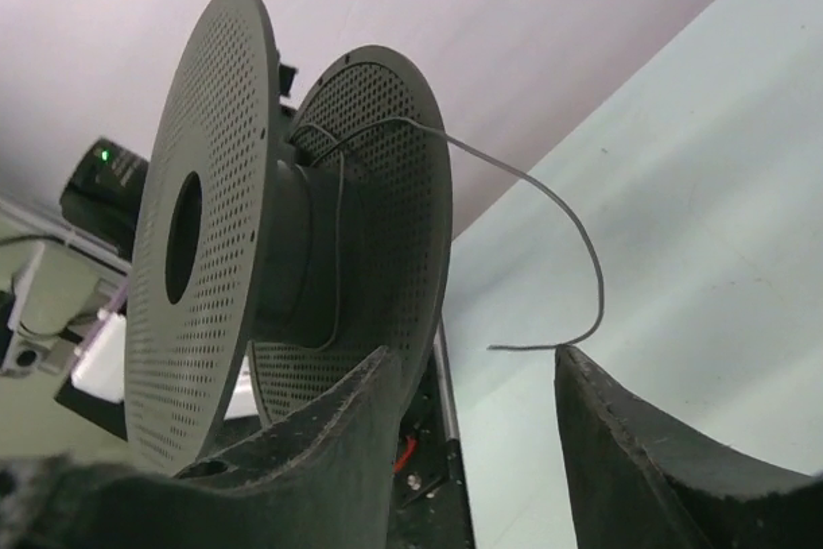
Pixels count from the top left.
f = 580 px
> Suppose a grasp at the current spot misses the grey perforated reel located at [291, 261]. Seen from the camera, which side of the empty grasp is the grey perforated reel located at [291, 261] on, right or left?
left
> Which side of the perforated flange located at [195, 267] do I put my fingers on to slide it closer to the gripper, right or left, in the camera view?
left
